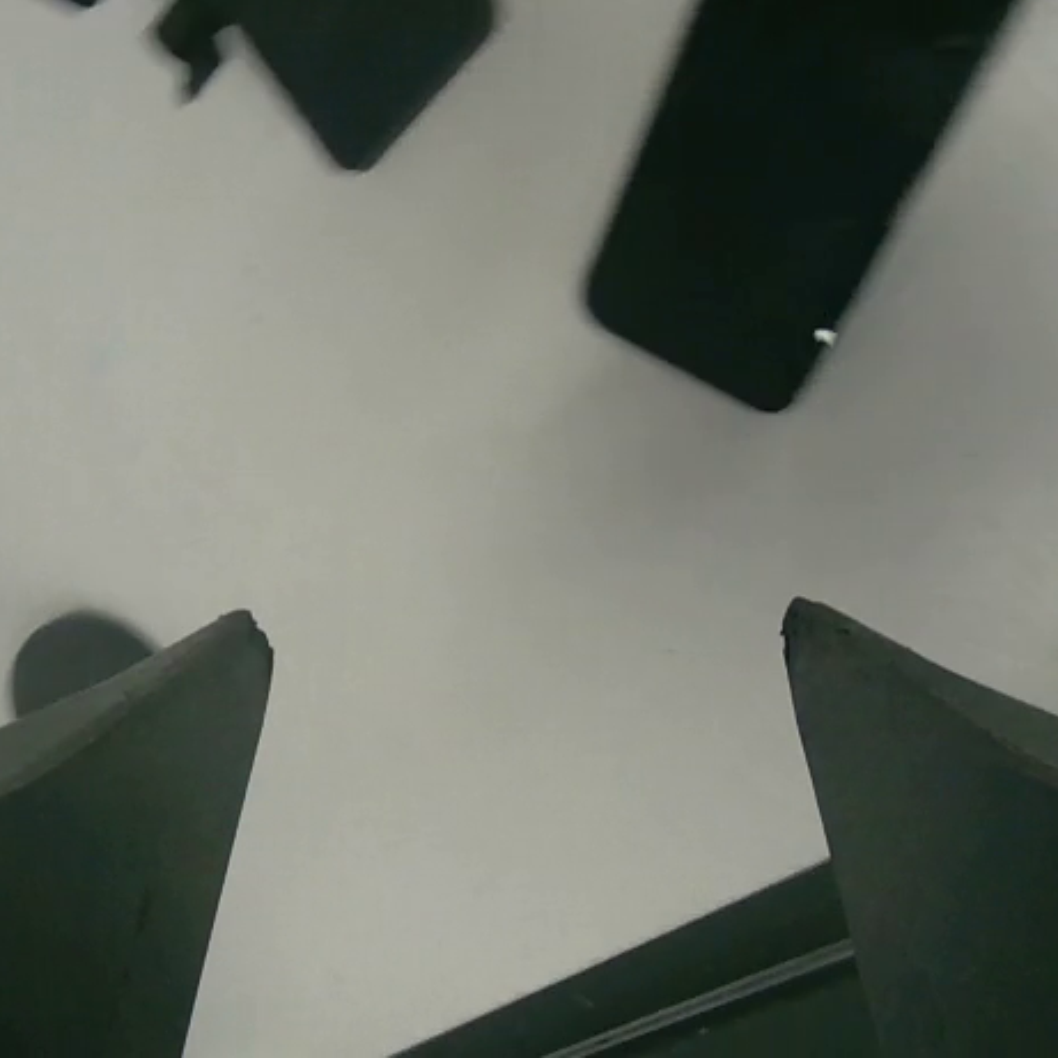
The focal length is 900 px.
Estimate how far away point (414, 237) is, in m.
0.275
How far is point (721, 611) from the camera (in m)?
0.271
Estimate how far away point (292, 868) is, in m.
0.394
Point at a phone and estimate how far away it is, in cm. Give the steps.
Location: (795, 164)
Edges: (675, 64), (907, 190)
Apparent size = √((907 - 675)² + (190 - 64)²) = 264 px
Physical size ≈ 6.6 cm
Depth = focal length · physical size / apparent size = 900 · 6.6 / 264 = 22.5 cm
